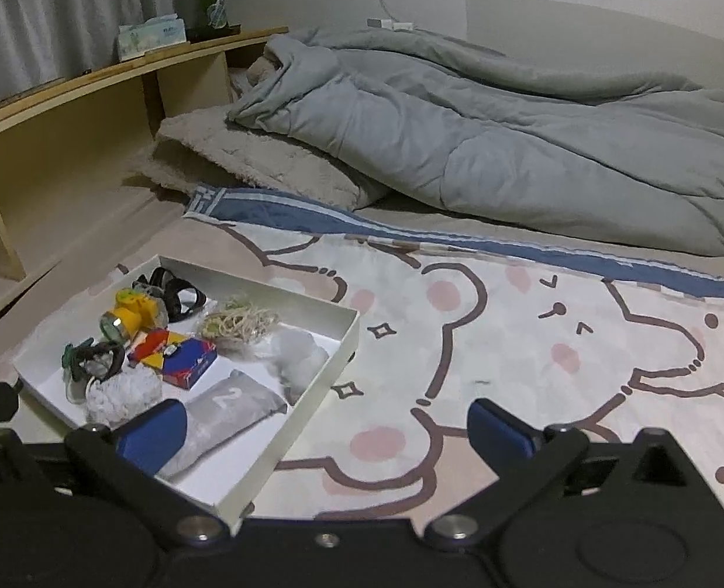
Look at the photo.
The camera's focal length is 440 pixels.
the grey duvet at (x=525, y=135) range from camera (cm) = 73
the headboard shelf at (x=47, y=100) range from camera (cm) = 54
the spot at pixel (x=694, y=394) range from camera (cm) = 38
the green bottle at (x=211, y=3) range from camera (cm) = 107
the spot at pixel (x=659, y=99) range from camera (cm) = 78
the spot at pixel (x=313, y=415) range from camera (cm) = 41
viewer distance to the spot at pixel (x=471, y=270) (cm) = 55
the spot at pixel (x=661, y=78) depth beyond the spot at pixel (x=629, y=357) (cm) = 36
